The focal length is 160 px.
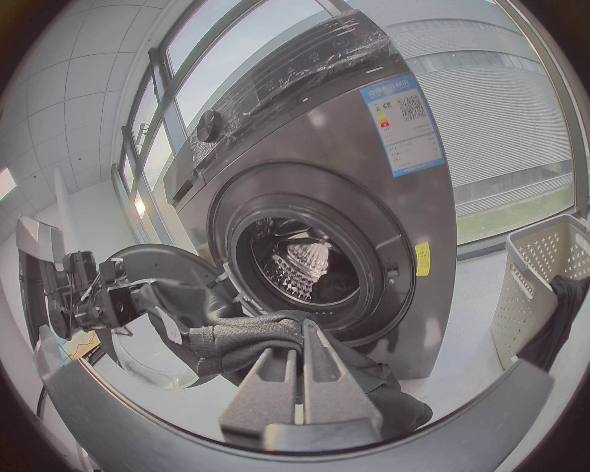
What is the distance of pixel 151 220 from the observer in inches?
78.66

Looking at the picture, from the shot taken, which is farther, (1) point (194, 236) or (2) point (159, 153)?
(2) point (159, 153)

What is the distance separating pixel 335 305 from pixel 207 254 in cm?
38.1

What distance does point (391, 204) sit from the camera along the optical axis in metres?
0.181

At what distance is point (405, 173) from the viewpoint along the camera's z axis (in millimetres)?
158

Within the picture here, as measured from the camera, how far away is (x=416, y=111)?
0.121m

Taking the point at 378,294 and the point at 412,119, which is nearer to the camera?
the point at 412,119

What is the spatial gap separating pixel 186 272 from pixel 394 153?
1.535ft

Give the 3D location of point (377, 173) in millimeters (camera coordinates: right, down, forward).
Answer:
(99, -75, 172)

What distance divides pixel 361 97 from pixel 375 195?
0.392 feet

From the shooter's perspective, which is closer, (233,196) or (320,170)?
(320,170)

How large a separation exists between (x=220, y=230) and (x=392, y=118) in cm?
37.8

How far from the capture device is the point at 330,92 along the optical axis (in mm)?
148

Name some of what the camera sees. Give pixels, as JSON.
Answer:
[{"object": "black garment", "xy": [258, 341]}, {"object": "dark cloth", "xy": [562, 320]}]

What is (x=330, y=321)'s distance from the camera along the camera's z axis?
35.2cm

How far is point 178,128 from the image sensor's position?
42.29 inches

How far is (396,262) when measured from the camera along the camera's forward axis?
0.700ft

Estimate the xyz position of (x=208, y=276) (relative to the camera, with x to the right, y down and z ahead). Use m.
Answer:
(-0.222, 0.105, 0.372)
